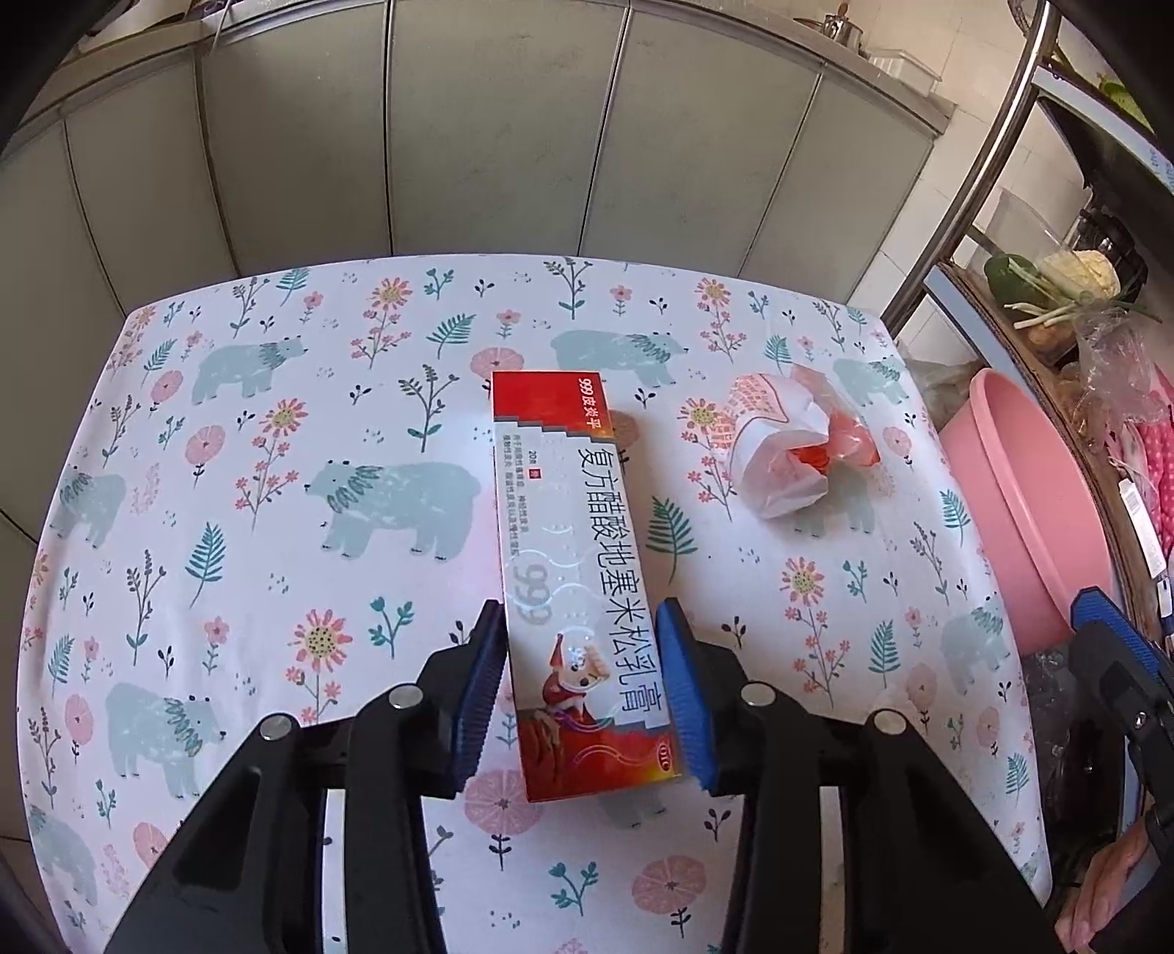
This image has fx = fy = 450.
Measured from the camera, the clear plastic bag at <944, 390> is 489 mm away.
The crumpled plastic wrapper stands 42 mm high.
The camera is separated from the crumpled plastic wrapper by 143 mm.
